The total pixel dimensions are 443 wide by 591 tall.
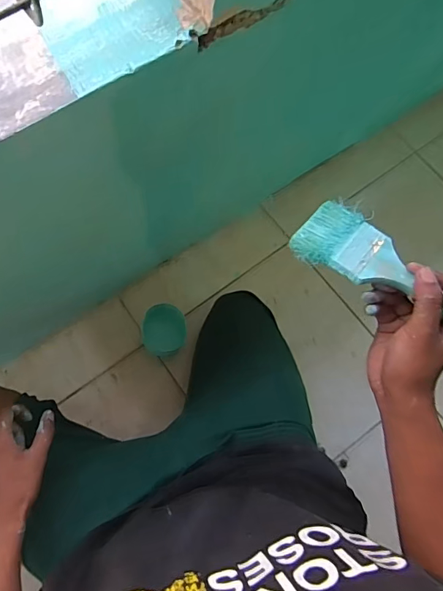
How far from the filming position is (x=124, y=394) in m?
0.85

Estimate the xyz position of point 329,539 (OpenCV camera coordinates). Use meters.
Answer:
(0.077, 0.186, 0.361)

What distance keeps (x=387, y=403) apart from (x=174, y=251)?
22.79 inches

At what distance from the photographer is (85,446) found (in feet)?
2.01

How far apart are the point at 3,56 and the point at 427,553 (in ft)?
1.94

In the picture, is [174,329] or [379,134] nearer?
[174,329]

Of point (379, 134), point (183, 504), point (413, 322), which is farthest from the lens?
point (379, 134)

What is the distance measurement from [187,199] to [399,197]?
57.1cm

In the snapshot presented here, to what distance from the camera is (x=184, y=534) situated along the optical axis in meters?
0.42

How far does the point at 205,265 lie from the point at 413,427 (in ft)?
1.91

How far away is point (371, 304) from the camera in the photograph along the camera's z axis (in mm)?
456

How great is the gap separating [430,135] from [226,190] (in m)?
0.56

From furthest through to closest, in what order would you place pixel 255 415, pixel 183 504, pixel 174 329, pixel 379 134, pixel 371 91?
pixel 379 134 > pixel 371 91 > pixel 174 329 > pixel 255 415 > pixel 183 504

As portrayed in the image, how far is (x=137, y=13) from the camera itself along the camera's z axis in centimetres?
35.3

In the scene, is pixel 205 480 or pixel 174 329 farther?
pixel 174 329

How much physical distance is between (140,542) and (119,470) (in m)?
0.18

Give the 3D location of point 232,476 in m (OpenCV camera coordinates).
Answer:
(0.006, 0.236, 0.585)

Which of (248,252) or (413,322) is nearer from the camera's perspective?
(413,322)

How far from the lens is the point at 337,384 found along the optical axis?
0.93 meters

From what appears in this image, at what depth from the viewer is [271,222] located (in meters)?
1.01

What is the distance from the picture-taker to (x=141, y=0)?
0.36 meters

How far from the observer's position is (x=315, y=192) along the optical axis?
3.498 feet

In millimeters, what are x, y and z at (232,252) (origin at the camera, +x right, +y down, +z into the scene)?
(13, -101, 968)
